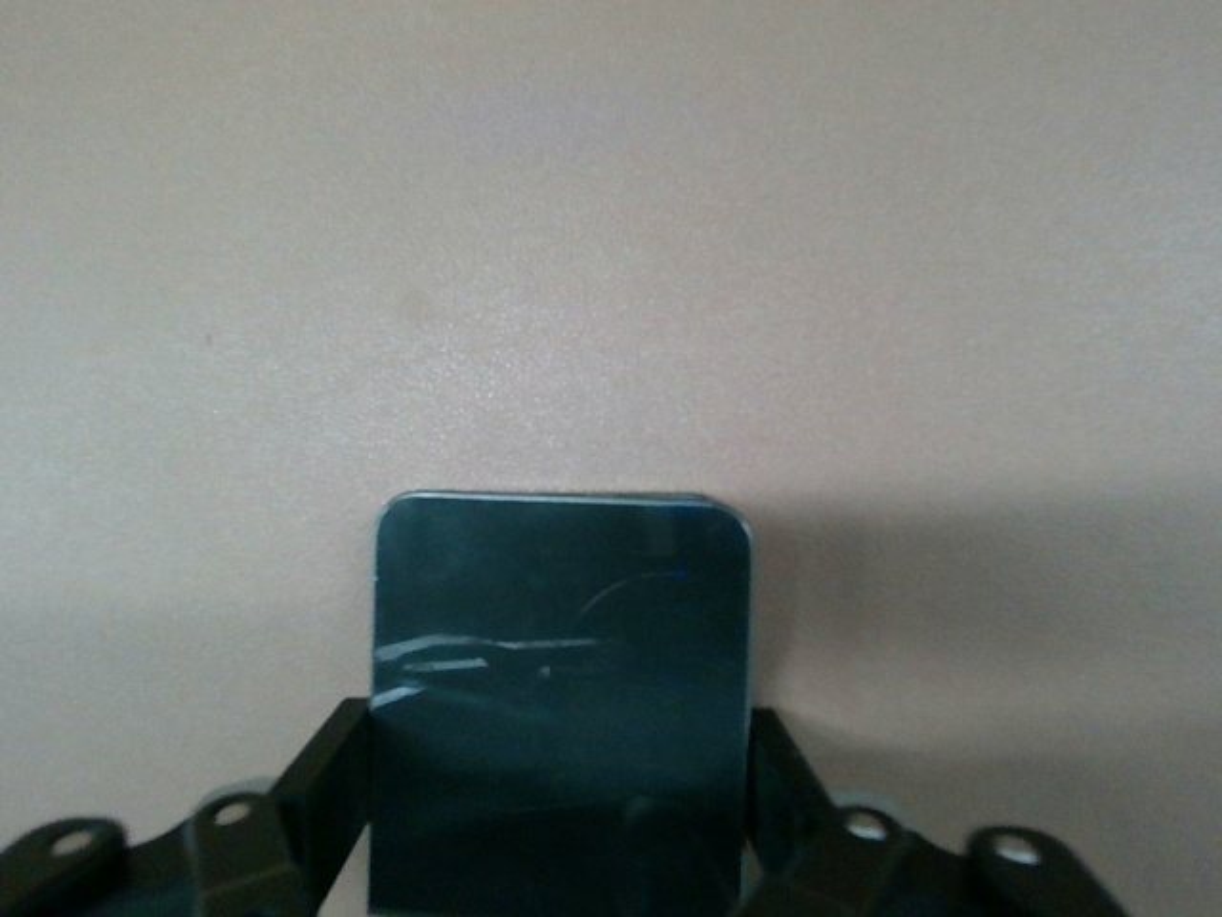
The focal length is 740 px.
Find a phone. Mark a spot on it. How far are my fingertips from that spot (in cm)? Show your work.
Where the fingertips would meet: at (567, 730), depth ≈ 16.4 cm
Phone: at (562, 707), depth ≈ 14.1 cm
Ahead = object depth - fingertip depth = 14.1 - 16.4 = -2.3 cm
Right of the fingertips ≈ 0.1 cm
Down from the fingertips ≈ -1.3 cm
Distance = √(ahead² + right² + down²) = √((-2.3)² + 0.1² + (-1.3)²) = 2.6 cm
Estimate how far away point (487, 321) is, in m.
0.160
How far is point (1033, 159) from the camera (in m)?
0.146
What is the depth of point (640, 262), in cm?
15.6
